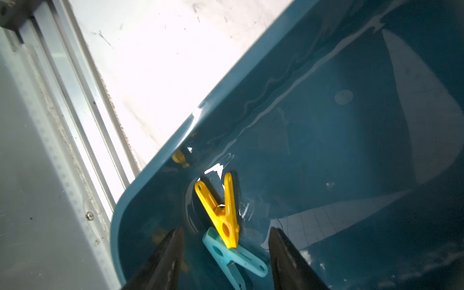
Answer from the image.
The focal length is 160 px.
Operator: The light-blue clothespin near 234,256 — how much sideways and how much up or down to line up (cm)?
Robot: 0.5 cm right and 4.5 cm down.
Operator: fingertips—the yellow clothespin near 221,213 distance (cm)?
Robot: My estimate: 3.5 cm.
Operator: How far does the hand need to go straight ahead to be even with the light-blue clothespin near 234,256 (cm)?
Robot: The light-blue clothespin near 234,256 is 1.7 cm ahead.
